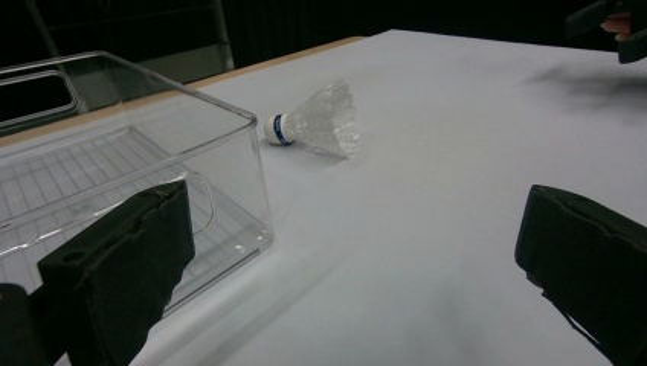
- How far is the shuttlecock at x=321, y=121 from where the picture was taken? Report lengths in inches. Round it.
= 10
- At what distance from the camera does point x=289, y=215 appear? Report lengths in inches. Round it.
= 8
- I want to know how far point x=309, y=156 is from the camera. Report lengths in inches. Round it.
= 11
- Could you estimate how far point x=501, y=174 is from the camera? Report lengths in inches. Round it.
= 10
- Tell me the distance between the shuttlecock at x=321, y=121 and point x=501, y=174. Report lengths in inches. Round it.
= 6
